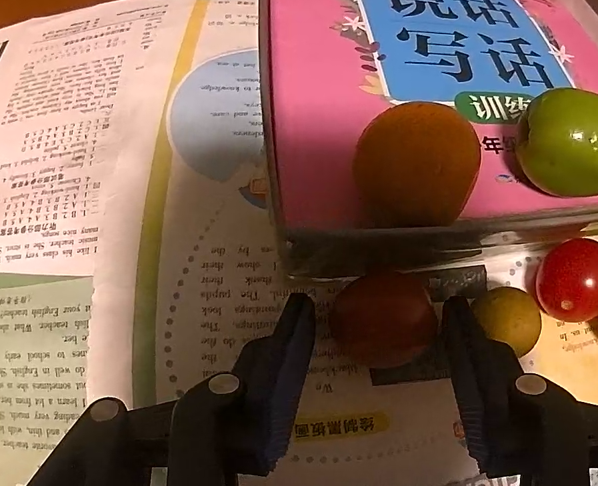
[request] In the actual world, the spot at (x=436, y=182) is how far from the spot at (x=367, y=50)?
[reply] roughly 10.1 cm
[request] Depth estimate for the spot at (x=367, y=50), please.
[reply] roughly 17.3 cm
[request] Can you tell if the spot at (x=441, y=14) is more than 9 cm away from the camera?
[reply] yes
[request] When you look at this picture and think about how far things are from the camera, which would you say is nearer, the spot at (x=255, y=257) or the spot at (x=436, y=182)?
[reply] the spot at (x=436, y=182)
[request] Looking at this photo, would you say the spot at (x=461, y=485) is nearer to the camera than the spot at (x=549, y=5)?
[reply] yes
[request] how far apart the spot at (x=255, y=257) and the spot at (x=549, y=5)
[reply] roughly 25.8 cm
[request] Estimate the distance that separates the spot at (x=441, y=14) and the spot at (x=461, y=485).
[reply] roughly 22.1 cm
